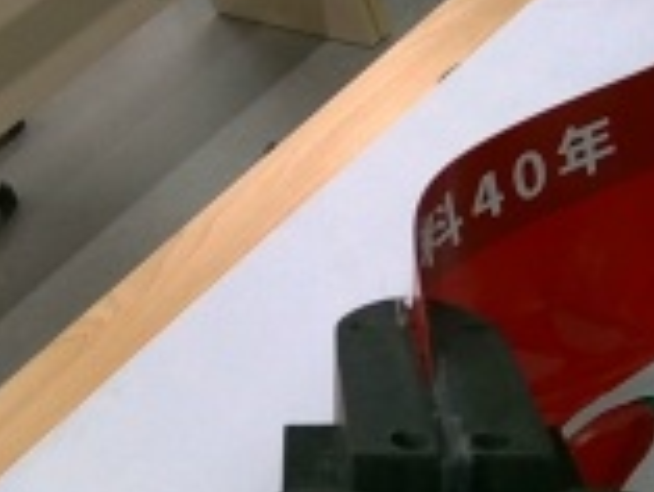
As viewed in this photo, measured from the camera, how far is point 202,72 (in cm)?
203.3

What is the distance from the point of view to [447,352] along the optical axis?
0.310ft

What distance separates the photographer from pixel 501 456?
0.078 metres

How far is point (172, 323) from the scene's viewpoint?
450 mm

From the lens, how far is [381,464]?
0.259ft

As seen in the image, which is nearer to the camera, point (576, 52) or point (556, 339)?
point (556, 339)

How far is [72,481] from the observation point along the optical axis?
0.395 meters

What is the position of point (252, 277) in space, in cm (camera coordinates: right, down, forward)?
(-3.8, 1.6, 45.4)

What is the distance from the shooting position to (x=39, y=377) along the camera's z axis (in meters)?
0.490

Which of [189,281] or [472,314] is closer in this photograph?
[472,314]

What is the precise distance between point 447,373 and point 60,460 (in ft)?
1.167

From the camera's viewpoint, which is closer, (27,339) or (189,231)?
(189,231)

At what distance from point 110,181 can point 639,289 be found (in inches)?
71.03

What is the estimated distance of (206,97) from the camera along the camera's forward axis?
6.380 feet

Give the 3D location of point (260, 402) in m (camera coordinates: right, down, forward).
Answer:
(-0.029, 0.068, 0.388)

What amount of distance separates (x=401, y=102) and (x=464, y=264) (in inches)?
18.20

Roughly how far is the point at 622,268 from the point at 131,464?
322 mm

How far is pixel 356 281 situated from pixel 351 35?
59.63 inches

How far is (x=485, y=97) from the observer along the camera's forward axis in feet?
1.611

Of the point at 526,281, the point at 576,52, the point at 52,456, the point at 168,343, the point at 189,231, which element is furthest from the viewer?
the point at 189,231

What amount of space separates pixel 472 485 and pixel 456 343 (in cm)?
2.1

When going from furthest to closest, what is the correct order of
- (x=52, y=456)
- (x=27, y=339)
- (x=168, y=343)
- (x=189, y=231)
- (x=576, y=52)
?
(x=27, y=339), (x=189, y=231), (x=576, y=52), (x=168, y=343), (x=52, y=456)

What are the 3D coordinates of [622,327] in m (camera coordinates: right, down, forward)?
(0.036, 0.010, 0.109)
